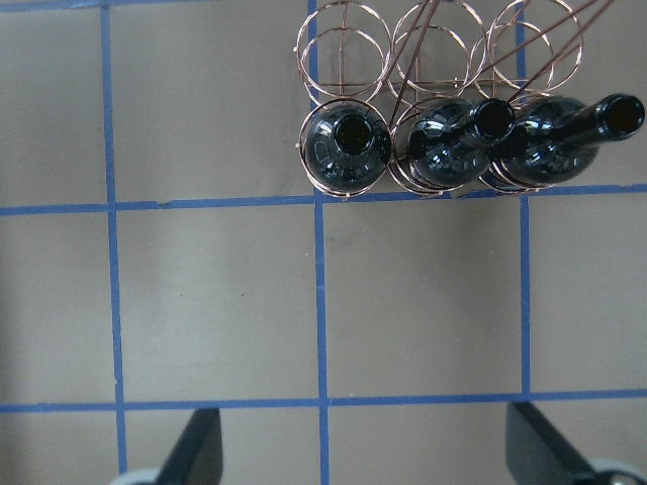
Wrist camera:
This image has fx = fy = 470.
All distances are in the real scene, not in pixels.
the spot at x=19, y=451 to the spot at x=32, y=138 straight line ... 38.2 centimetres.
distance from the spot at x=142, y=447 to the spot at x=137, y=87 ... 43.2 centimetres.
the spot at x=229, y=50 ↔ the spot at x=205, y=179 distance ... 15.3 centimetres.
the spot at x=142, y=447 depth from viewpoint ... 56.6 centimetres.
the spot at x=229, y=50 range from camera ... 54.2 centimetres.
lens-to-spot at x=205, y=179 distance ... 55.0 centimetres.
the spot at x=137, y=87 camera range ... 54.7 centimetres.
